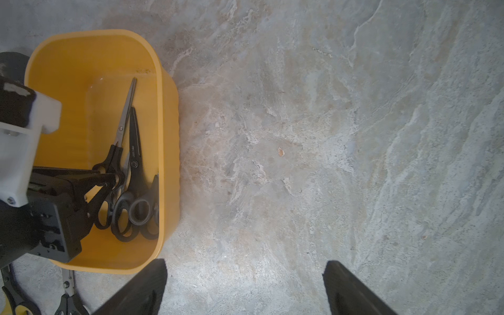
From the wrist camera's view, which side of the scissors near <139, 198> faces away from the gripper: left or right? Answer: left
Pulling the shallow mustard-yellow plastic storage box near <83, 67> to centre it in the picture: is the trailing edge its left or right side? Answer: left
